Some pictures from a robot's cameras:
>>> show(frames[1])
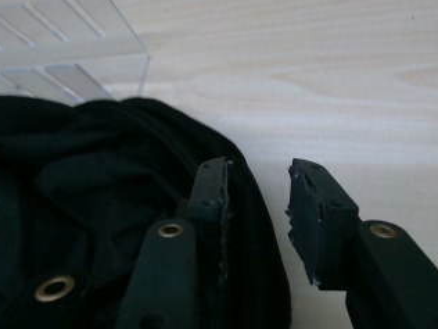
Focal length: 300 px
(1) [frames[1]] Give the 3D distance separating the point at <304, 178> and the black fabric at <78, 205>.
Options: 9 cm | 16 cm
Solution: 16 cm
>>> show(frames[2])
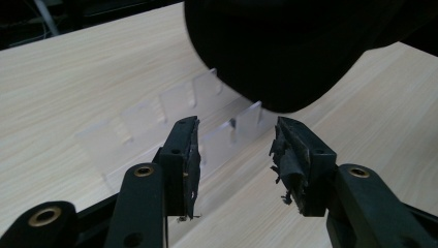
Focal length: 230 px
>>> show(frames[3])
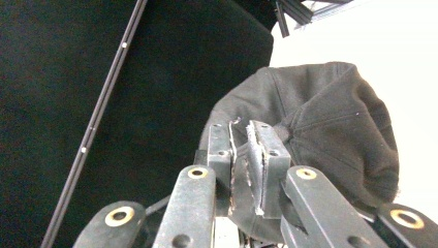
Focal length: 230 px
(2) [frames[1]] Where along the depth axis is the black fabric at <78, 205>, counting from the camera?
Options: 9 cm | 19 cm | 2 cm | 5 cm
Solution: 19 cm
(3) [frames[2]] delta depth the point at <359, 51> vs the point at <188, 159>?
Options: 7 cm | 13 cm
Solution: 7 cm
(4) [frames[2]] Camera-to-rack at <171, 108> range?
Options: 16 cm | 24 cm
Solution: 24 cm
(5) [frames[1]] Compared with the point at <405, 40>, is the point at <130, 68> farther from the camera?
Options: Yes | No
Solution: Yes
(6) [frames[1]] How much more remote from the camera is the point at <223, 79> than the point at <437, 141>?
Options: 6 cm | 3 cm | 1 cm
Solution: 6 cm
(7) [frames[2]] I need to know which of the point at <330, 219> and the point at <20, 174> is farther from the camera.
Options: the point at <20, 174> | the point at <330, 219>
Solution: the point at <20, 174>
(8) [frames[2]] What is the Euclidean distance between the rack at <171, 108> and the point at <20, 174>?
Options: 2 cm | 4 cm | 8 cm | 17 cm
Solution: 17 cm
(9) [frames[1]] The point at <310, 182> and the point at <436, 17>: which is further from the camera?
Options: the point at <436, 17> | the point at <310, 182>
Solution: the point at <436, 17>
